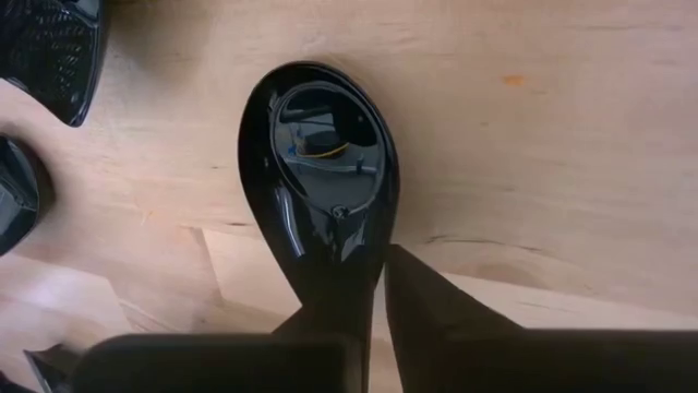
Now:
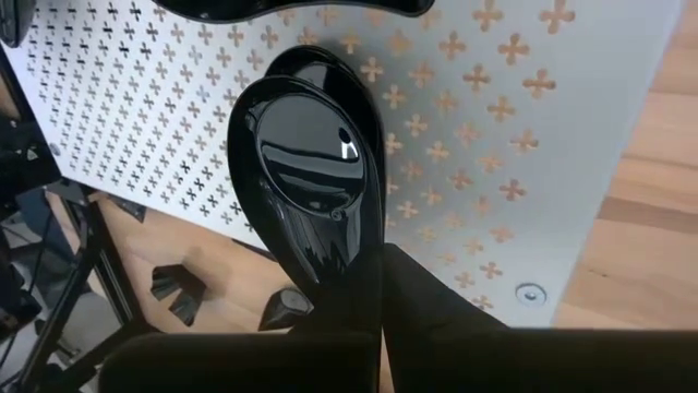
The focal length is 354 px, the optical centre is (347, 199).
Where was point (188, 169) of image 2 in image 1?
out of view
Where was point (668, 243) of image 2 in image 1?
out of view
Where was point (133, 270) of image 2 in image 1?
out of view
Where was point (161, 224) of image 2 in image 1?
out of view
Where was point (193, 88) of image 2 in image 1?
out of view
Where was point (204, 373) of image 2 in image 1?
on the gripper
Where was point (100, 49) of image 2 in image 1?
out of view
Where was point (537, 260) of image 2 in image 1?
out of view
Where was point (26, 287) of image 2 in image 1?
out of view
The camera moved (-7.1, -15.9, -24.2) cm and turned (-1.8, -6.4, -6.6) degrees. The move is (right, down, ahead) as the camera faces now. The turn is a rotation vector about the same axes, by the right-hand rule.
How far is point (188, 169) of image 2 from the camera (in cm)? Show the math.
In image 1: out of view, so can't triangulate
Depth by eye ≈ 18.1 cm
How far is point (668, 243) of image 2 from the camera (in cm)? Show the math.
In image 1: out of view, so can't triangulate
Depth by eye ≈ 22.2 cm
